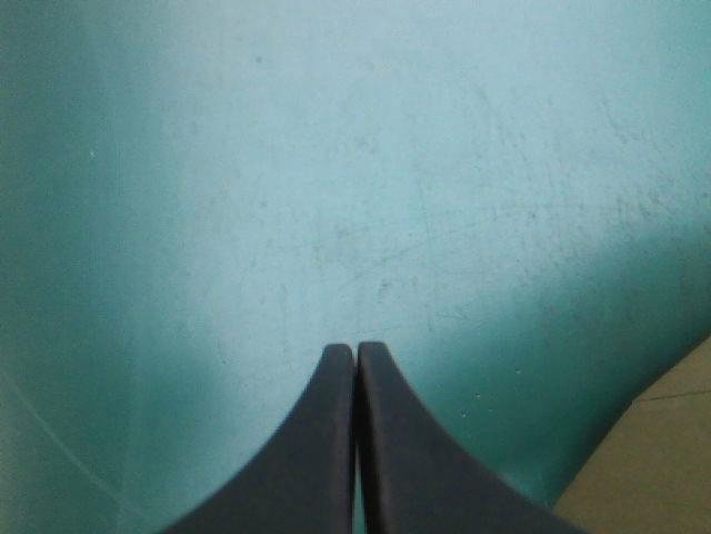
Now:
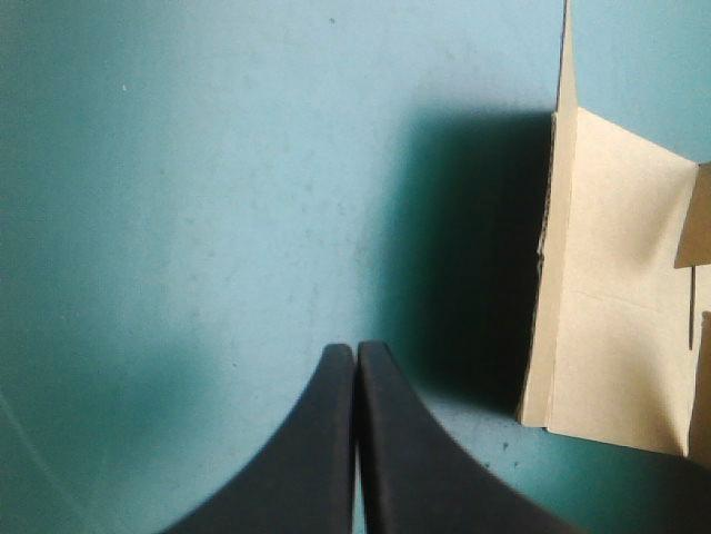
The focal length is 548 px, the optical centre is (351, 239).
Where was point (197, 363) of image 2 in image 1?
[190, 365]
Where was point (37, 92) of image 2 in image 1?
[21, 170]
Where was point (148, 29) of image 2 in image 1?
[102, 97]
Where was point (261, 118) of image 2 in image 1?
[211, 152]
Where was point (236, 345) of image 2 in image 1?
[221, 345]
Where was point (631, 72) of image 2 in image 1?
[549, 39]
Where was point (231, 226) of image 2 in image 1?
[200, 248]
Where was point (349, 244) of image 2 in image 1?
[306, 244]
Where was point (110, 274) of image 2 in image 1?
[106, 305]
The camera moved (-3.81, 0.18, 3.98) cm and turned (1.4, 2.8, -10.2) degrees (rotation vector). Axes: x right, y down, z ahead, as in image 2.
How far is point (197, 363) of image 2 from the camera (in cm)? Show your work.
Same point in image 1: (190, 365)
Lens distortion: small
Corrected for the turn = (190, 365) rotated by (-1.4, -2.8, 10.2) degrees = (138, 348)
Disparity in x = 138 − 197 = -59 px
Pixels from centre = 138 − 351 = -213 px
Depth = (focal length × move right − pixels from centre × move ahead) ÷ disparity = (548 × (-3.81) − (-213) × 3.98) ÷ (-59) = (-2087.88 − (-847.74)) ÷ (-59) = -1240.14 ÷ (-59) = 21.0 cm
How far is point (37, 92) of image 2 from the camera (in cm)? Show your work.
Same point in image 1: (21, 170)
Lens distortion: small
Corrected for the turn = (21, 170) rotated by (-1.4, -2.8, 10.2) degrees = (2, 120)
Disparity in x = 2 − 37 = -35 px
Pixels from centre = 2 − 351 = -349 px
Depth = (focal length × move right − pixels from centre × move ahead) ÷ disparity = (548 × (-3.81) − (-349) × 3.98) ÷ (-35) = (-2087.88 − (-1389.02)) ÷ (-35) = -698.86 ÷ (-35) = 20.0 cm
